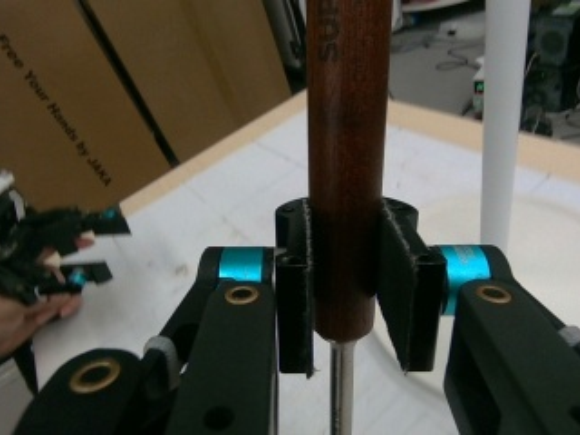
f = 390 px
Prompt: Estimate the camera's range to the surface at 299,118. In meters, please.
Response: 0.642m.

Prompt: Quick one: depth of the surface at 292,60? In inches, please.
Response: 94.3in.

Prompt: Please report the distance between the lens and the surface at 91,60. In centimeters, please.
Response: 181.0cm.

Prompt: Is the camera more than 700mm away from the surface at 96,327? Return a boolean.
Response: False

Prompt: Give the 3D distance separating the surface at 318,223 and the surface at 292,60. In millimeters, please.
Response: 2492mm.

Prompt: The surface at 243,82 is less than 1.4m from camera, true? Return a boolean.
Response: False

